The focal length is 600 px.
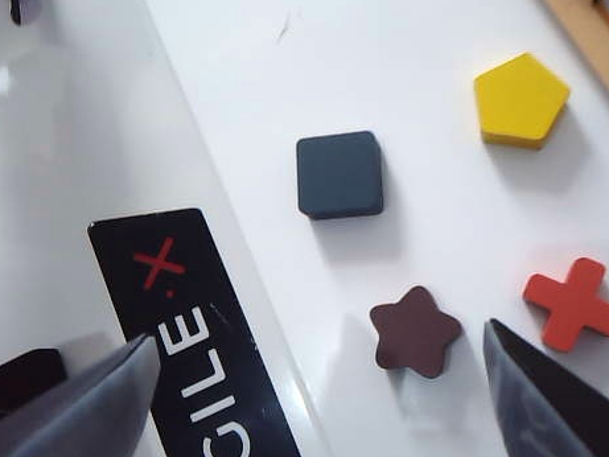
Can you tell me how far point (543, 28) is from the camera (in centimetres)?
23.2

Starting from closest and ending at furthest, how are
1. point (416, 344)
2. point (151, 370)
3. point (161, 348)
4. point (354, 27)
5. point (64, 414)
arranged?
point (64, 414) → point (151, 370) → point (416, 344) → point (354, 27) → point (161, 348)

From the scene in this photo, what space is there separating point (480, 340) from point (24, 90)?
11.79 inches

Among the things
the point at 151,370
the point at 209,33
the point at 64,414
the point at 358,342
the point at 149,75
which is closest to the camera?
the point at 64,414

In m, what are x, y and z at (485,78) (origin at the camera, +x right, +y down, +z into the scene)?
(0.069, -0.057, 0.227)

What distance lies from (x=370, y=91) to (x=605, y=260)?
0.376ft

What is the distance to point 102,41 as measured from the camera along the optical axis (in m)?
0.36

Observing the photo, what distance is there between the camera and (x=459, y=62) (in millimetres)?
242

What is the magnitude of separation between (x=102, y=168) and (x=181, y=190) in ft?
0.17

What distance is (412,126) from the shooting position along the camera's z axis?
0.24m

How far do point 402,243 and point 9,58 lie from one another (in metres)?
0.28

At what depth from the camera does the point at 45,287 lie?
333mm

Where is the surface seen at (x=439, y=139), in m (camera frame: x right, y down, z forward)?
(0.054, -0.036, 0.239)

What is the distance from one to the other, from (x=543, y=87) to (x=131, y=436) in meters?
0.18

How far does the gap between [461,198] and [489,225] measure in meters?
0.01

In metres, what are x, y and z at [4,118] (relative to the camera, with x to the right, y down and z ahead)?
(-0.174, -0.064, 0.369)

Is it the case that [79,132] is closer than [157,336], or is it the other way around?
[157,336]

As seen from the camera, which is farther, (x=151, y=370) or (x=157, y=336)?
(x=157, y=336)

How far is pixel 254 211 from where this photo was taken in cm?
25.9

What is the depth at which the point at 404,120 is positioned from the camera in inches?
9.66

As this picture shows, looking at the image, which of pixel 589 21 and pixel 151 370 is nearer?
pixel 151 370

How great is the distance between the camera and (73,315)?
0.32 metres

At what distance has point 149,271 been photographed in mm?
315
